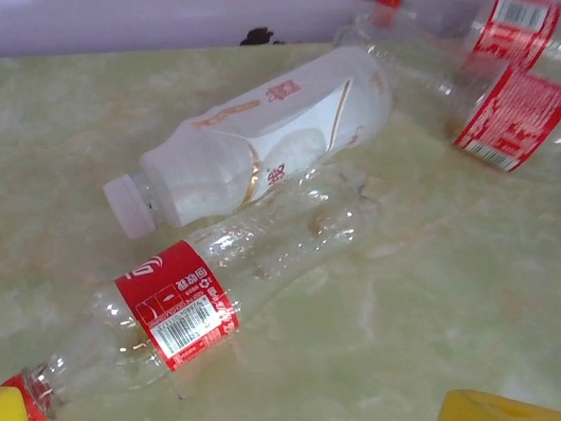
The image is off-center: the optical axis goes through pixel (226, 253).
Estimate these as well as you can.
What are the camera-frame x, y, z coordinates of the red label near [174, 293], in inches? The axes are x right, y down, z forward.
[-1.1, 0.8, 8.5]

